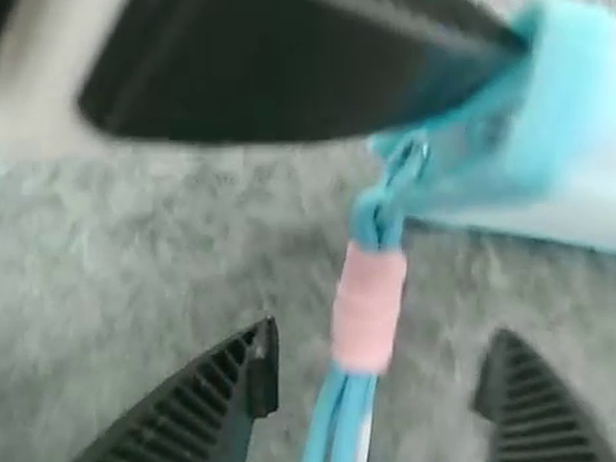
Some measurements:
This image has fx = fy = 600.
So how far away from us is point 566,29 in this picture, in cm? 10.5 centimeters
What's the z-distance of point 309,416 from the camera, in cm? 18.2 centimeters
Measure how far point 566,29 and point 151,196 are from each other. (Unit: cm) 13.4 centimeters
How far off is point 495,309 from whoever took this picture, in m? 0.200 meters
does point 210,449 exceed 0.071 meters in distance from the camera Yes
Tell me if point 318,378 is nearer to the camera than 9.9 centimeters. No
